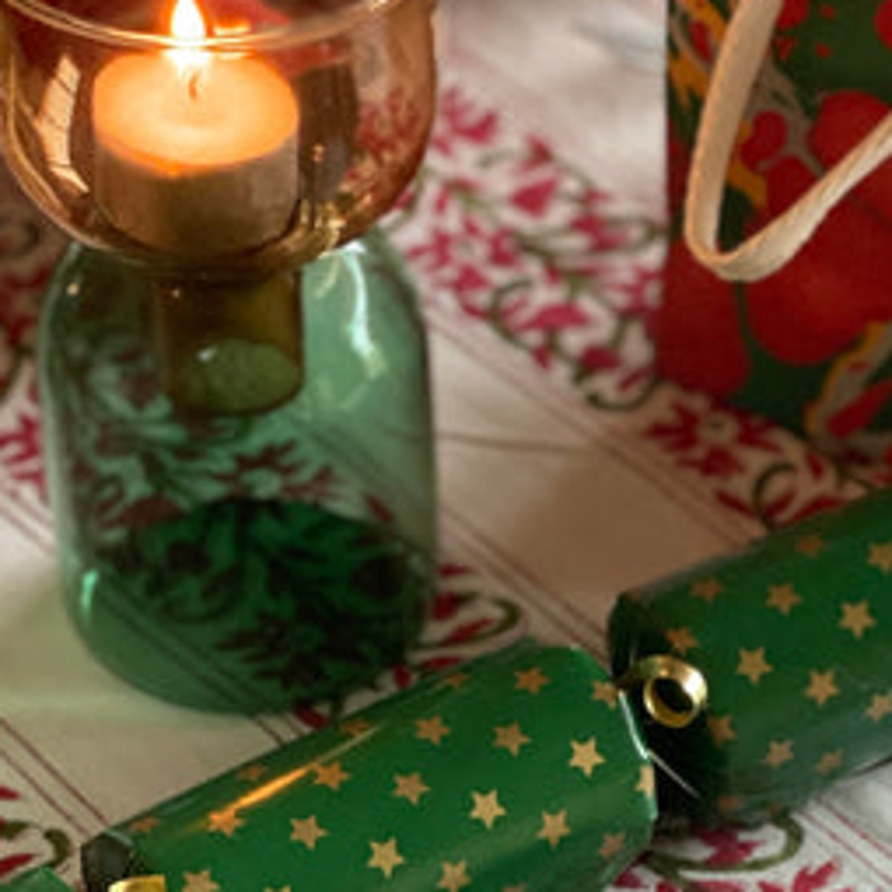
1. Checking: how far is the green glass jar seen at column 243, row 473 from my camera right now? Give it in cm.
About 95.1 centimeters.
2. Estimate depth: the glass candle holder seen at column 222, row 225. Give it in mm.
About 878 millimeters.
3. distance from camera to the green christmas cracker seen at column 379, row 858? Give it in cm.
About 86.0 centimeters.
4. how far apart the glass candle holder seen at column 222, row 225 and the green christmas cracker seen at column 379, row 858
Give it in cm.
About 12.9 centimeters.
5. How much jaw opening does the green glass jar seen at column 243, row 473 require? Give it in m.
About 0.081 meters.
